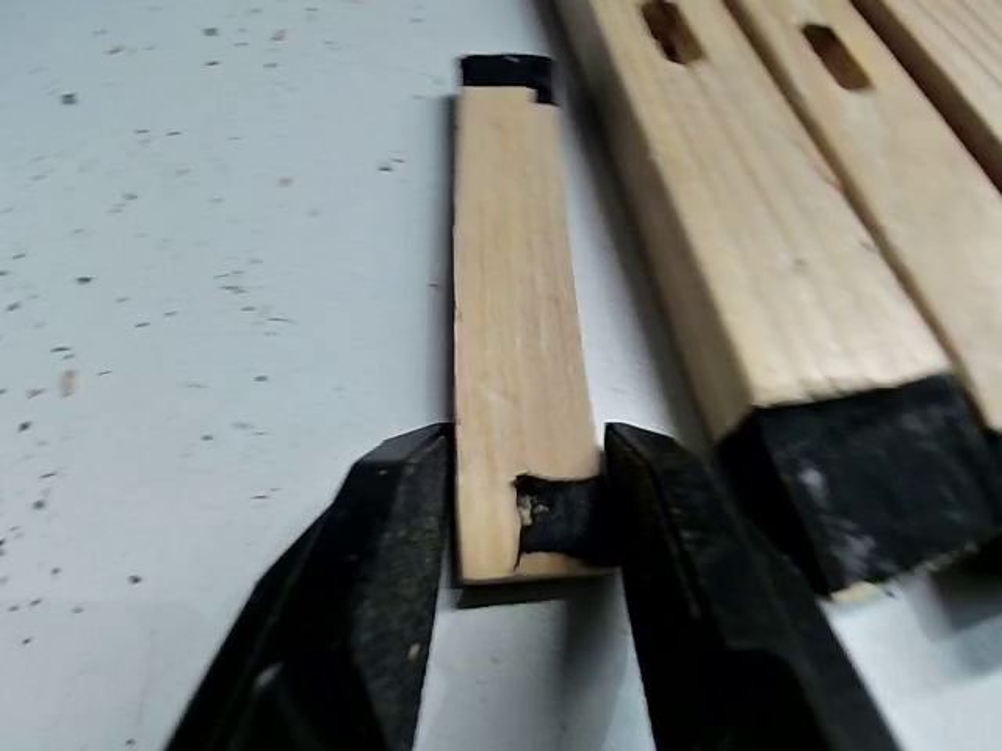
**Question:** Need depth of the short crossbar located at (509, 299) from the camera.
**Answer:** roughly 10.3 centimetres

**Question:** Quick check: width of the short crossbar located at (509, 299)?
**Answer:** roughly 2.6 centimetres

